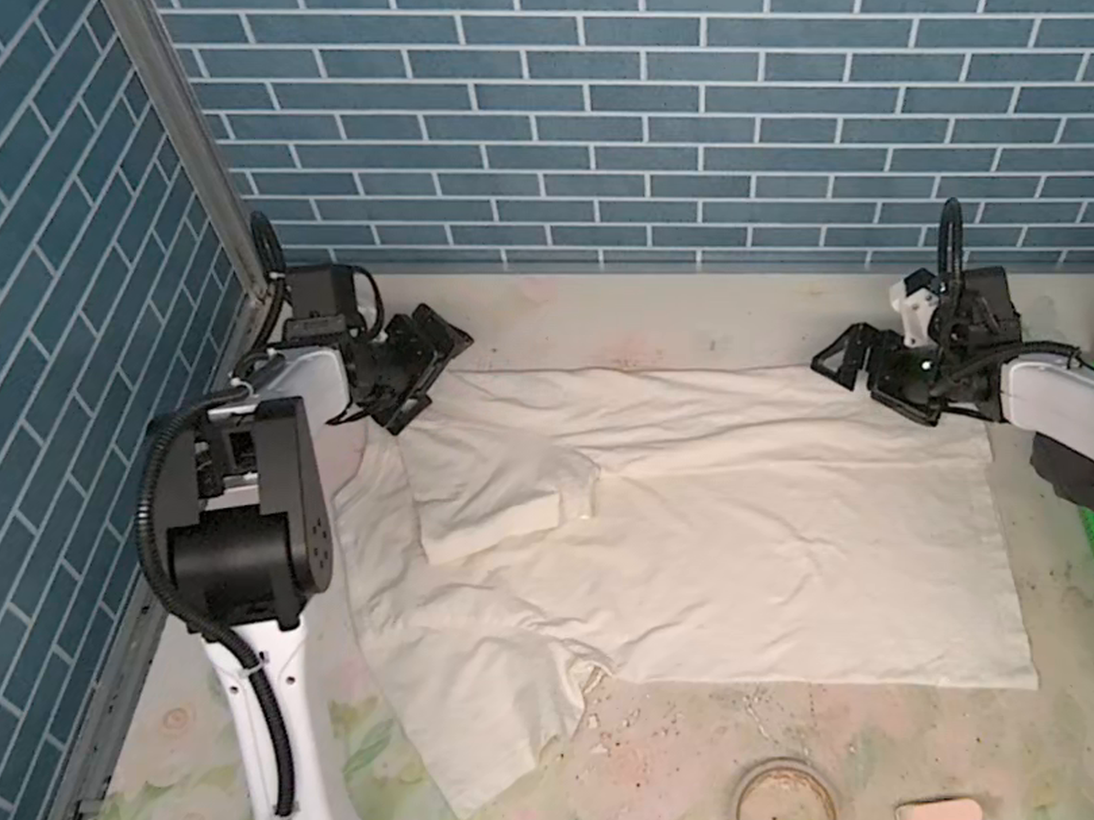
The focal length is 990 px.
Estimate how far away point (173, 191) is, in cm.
108.4
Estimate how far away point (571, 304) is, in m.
1.218
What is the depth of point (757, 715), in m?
0.883
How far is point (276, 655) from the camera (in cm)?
61.7
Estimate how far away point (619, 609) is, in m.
0.941
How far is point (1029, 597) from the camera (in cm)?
95.8
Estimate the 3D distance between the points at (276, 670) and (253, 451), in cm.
13.7
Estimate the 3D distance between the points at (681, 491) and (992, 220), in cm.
52.1
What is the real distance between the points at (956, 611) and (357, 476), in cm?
61.8
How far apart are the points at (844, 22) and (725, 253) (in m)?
0.344
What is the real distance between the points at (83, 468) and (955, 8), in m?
0.947
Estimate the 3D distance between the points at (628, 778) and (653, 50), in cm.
70.3
